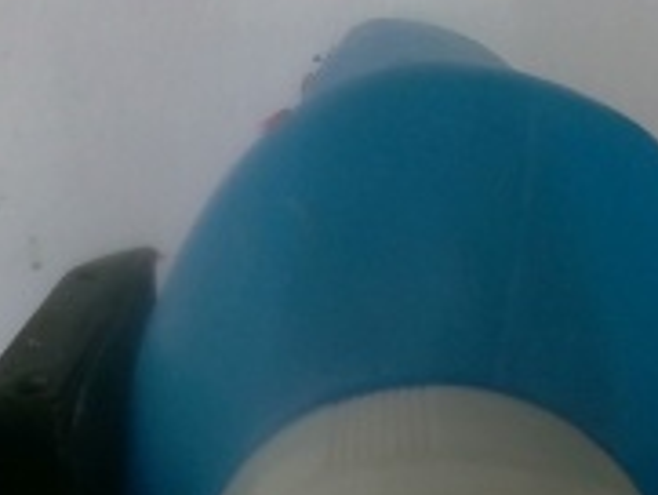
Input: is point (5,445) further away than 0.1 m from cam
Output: Nope
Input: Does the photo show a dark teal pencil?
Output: Nope
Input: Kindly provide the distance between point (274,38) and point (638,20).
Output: 0.092 m
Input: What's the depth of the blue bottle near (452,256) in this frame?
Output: 0.068 m
